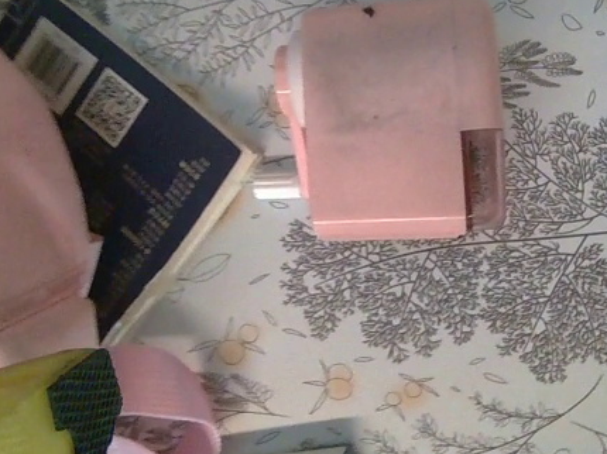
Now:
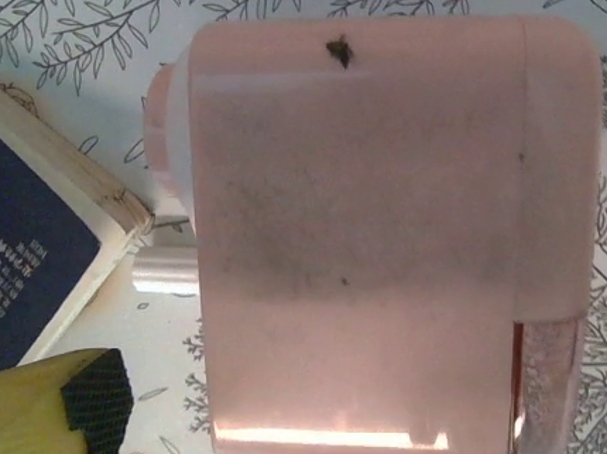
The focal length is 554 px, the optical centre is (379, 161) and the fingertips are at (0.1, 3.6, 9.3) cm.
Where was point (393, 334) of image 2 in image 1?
[401, 143]
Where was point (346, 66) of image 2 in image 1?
[372, 17]
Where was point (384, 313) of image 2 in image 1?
[395, 132]
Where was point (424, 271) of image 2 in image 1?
[412, 108]
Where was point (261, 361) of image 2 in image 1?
[337, 166]
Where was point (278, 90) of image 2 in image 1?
[342, 30]
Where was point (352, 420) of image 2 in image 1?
[384, 196]
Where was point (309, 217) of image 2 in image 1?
[358, 86]
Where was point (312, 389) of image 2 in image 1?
[363, 180]
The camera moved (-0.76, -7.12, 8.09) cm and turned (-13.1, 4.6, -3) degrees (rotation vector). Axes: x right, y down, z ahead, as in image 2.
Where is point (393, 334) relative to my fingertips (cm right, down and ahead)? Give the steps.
Same point in image 1: (401, 143)
Lens distortion: small
With the camera's turn undone = (401, 143) rotated by (13.1, -4.6, 3) degrees = (361, 13)
Parallax in y = 13 - 334 = -321 px
Pixels from centre = 13 - 161 = -148 px
Depth = (focal length * move down - pixels from centre * move ahead) / parallax = (554 * (-7.12) - (-148) * 8.09) / (-321) = (-3944.48 - (-1197.32)) / (-321) = -2747.16 / (-321) = 8.6 cm
Right of the camera = (x - centre x) * depth / focal length = (393 - 379) * 8.6 / 554 = 0.2 cm
Down from the camera = (y - centre y) * depth / focal length = (334 - 161) * 8.6 / 554 = 2.7 cm
From the fingertips = (right, down, depth) - fingertips = (0.2, 2.7, 8.6) - (0.1, 3.6, 9.3) = (0.1, -0.9, -0.7) cm
Between the fingers? maybe
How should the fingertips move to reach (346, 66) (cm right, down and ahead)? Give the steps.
Same point in image 1: (372, 17)
Lens distortion: small
With the camera's turn undone = (372, 17) rotated by (13.1, -4.6, 3) degrees = (336, -132)
Parallax in y = -132 - 66 = -198 px
Pixels from centre = -132 - 161 = -293 px
Depth = (focal length * move down - pixels from centre * move ahead) / parallax = (554 * (-7.12) - (-293) * 8.09) / (-198) = (-3944.48 - (-2370.37)) / (-198) = -1574.11 / (-198) = 8.0 cm
Right of the camera = (x - centre x) * depth / focal length = (346 - 379) * 8.0 / 554 = -0.5 cm
Down from the camera = (y - centre y) * depth / focal length = (66 - 161) * 8.0 / 554 = -1.4 cm
From the fingertips = (right, down, depth) - fingertips = (-0.5, -1.4, 8.0) - (0.1, 3.6, 9.3) = (-0.6, -5.0, -1.3) cm
Between the fingers? no
